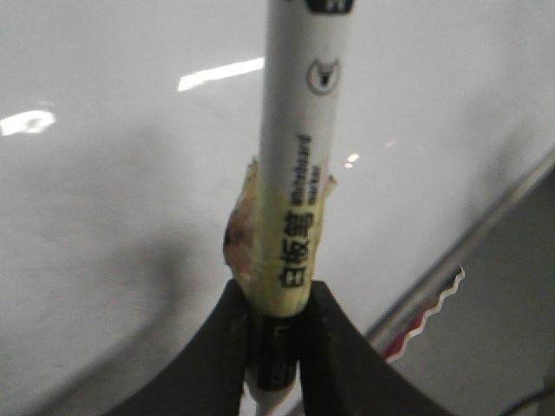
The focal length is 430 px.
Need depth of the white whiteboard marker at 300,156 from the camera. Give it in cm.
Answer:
7.5
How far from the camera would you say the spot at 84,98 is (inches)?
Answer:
4.5
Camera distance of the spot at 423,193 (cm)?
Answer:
26.7
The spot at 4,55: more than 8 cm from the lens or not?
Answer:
Yes.
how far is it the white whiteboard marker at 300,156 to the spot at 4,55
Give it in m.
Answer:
0.076
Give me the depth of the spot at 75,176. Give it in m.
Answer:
0.117
